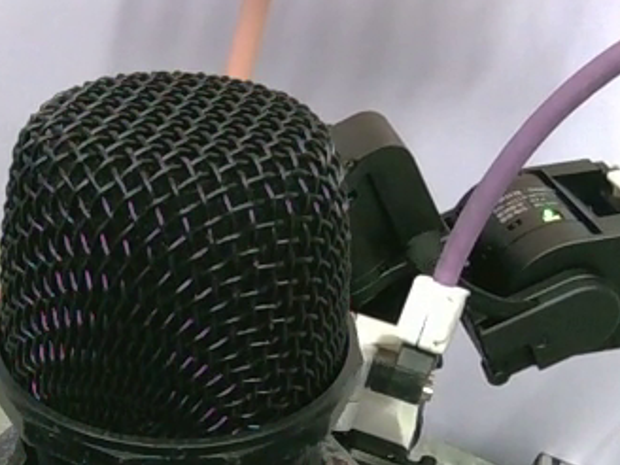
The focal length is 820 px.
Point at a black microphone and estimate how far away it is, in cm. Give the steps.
Position in the image: (169, 352)
Endpoints: (17, 429), (331, 429)
Size in the image = 331 - 17 = 314 px
Actual size ≈ 3.8 cm
Distance = focal length * actual size / size in the image = 820 * 3.8 / 314 = 9.9 cm
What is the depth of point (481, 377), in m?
0.82
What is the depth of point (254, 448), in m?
0.10
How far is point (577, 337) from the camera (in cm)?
32.0
